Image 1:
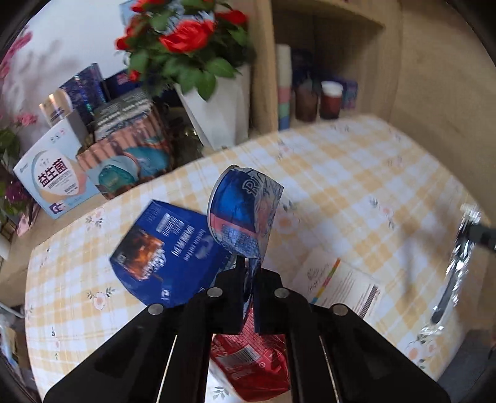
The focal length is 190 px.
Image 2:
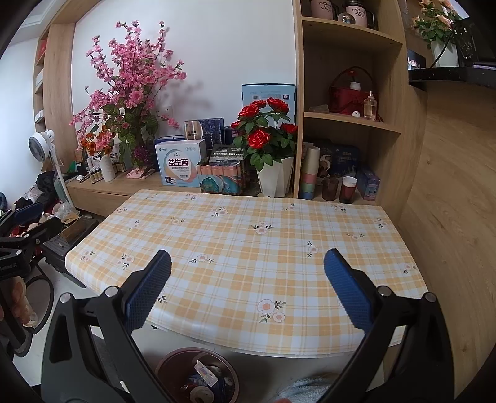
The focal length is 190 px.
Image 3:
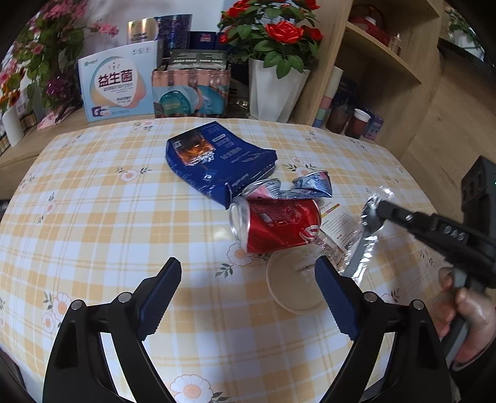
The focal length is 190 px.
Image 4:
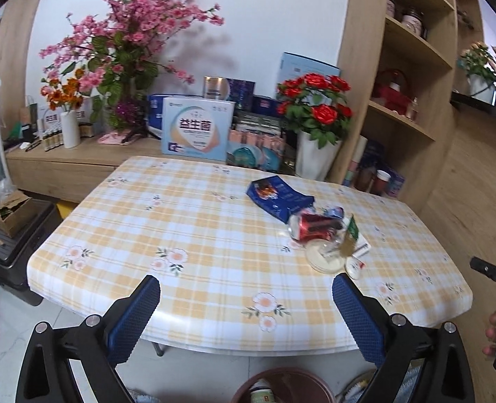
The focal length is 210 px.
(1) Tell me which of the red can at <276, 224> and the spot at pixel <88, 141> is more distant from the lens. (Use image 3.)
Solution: The spot at pixel <88, 141>.
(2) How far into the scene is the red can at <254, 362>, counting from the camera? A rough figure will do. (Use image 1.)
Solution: 11 cm.
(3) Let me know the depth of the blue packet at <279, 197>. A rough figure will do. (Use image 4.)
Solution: 58 cm.
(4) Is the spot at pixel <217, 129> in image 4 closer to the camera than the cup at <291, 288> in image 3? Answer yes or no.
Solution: No.
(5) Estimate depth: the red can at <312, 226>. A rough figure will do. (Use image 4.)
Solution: 42 cm.
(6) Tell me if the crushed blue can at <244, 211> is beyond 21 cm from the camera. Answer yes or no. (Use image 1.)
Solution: No.
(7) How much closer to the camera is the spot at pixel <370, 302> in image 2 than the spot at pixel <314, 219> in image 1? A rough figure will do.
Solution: 20 cm.
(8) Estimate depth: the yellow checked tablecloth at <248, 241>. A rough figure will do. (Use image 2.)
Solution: 57 cm.
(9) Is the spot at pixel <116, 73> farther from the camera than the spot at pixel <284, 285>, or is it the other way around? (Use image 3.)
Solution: The spot at pixel <116, 73>.
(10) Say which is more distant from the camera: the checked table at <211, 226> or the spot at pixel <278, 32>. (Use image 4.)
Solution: The spot at pixel <278, 32>.
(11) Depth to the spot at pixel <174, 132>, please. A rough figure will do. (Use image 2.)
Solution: 115 cm.
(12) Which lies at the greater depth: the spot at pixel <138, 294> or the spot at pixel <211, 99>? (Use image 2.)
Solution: The spot at pixel <211, 99>.
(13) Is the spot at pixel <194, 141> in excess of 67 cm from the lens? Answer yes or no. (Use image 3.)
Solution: No.
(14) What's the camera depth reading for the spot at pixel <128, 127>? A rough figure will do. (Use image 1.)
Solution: 28 cm.
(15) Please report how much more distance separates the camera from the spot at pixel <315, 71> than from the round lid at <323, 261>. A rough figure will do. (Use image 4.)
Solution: 40 cm.
